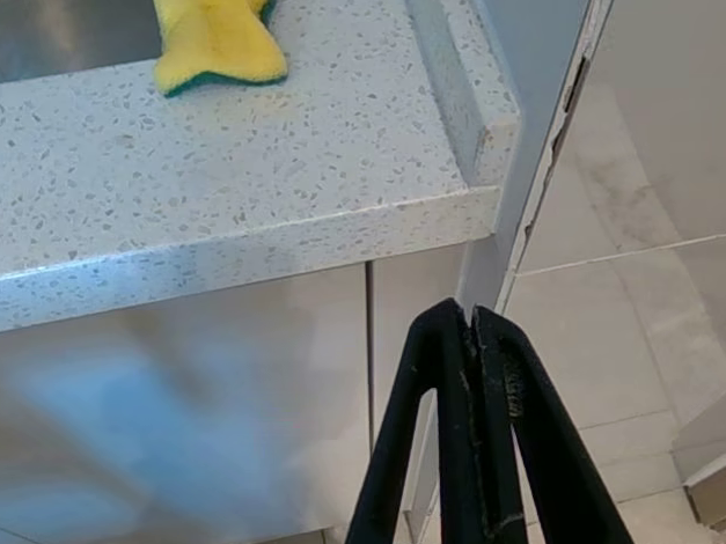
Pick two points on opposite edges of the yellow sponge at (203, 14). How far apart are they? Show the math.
Actual span: about 4.9 cm
Edge pixels: (156, 18), (268, 9)
Span in the image = sqrt((268 - 156)^2 + (18 - 9)^2) = 112 px
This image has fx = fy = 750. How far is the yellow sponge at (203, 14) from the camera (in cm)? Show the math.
Depth = focal length * actual span / span in the image = 750 * 4.9 / 112 = 32.8 cm
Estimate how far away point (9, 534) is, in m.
0.696
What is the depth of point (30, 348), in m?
0.384
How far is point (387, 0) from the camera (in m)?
0.351
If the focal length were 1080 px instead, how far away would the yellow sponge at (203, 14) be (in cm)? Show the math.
Depth = focal length * actual span / span in the image = 1080 * 4.9 / 112 = 47.2 cm
